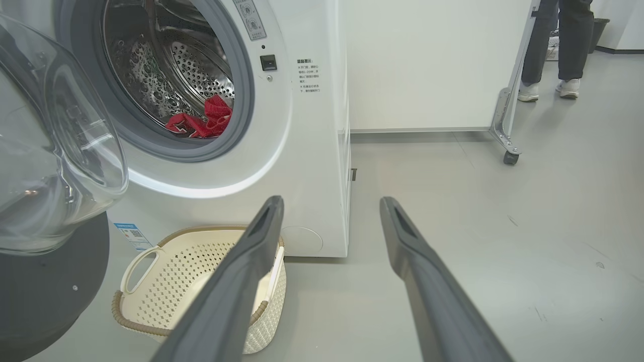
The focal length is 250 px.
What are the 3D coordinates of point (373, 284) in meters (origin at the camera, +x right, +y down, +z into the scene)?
(0.110, 0.218, 0.514)

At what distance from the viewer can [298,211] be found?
47.3 cm

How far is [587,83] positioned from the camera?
141.6cm

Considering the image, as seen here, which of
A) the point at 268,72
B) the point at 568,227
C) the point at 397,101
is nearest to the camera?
the point at 268,72

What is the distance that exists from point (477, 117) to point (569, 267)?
1.929ft

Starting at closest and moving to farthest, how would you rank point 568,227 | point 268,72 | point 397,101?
1. point 268,72
2. point 568,227
3. point 397,101

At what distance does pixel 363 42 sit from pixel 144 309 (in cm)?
89.5

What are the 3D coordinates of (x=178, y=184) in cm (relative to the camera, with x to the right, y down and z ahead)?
(-27.6, 0.9, 48.0)

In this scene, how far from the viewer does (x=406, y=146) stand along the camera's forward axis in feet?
3.218

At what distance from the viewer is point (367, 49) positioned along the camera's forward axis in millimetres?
813

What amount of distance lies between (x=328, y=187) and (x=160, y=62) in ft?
1.886

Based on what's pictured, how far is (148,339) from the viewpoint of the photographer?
0.462 meters

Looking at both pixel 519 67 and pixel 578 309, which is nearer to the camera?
pixel 578 309

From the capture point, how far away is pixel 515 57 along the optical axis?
77.4 centimetres

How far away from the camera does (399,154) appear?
0.933 meters

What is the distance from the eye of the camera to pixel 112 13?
1.381 feet

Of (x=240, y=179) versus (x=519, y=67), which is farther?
(x=519, y=67)

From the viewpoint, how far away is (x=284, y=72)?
1.103 feet

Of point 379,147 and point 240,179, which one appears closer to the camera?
point 240,179

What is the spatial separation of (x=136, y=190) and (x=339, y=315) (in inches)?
18.21

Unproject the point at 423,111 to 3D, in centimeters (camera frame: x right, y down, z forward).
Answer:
(38.6, -25.4, 91.6)

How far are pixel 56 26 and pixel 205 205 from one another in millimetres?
344

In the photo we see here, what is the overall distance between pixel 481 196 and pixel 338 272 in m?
0.481
